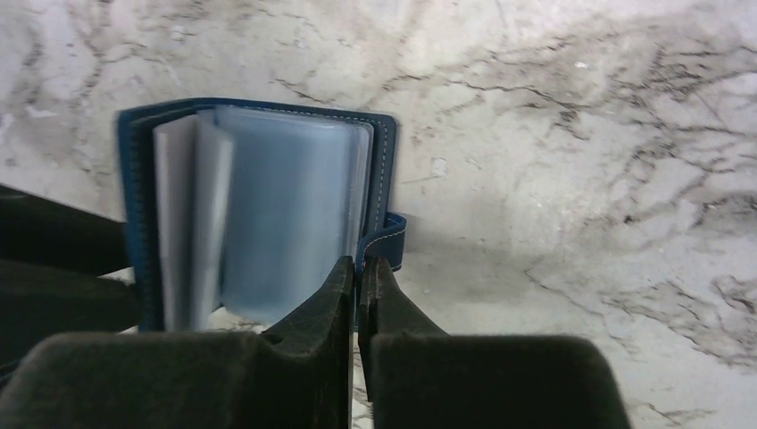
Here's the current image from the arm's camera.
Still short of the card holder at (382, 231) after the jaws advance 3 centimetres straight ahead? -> no
